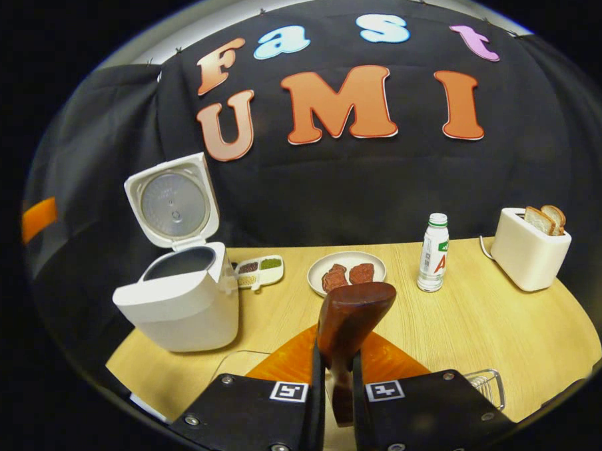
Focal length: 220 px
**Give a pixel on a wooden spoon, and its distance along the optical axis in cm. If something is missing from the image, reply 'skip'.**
(349, 319), 7.5 cm

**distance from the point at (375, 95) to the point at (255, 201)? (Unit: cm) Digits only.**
60.5

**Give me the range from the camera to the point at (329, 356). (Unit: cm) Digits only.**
9.0

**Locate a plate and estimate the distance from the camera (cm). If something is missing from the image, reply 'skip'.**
(348, 263), 58.6 cm

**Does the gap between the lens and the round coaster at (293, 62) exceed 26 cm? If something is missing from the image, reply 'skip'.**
skip

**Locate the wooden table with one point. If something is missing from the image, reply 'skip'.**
(479, 326)

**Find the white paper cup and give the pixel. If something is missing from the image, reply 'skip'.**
skip

